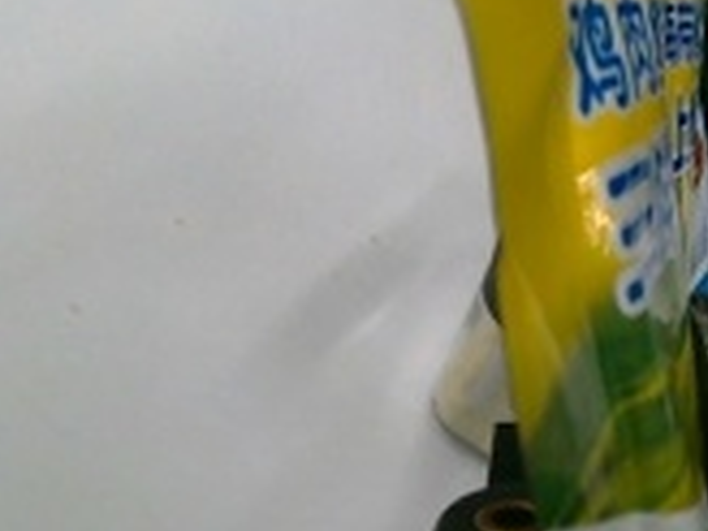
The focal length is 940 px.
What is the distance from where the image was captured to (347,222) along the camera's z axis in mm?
363

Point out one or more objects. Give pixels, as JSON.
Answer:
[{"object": "pouch", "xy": [623, 170]}]

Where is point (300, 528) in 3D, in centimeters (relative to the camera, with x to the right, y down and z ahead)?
(-1.6, 8.0, 28.8)

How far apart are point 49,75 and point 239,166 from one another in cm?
7.4

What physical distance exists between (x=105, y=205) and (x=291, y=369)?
8.7cm

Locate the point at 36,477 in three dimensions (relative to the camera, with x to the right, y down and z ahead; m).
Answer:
(-0.088, 0.061, 0.286)

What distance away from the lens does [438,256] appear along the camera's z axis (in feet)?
1.187

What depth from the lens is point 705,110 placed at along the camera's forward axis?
0.281m

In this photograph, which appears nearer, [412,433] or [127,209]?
[412,433]

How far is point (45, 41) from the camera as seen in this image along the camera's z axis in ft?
1.279

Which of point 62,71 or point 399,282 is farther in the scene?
point 62,71

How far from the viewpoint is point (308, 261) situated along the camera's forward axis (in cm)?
35.0

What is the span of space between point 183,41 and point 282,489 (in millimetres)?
196

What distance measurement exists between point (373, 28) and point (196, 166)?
0.377ft

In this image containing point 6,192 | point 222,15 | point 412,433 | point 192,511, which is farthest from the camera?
point 222,15

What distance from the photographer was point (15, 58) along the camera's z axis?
1.254 feet

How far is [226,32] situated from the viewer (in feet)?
1.353

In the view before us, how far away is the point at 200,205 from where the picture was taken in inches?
14.02
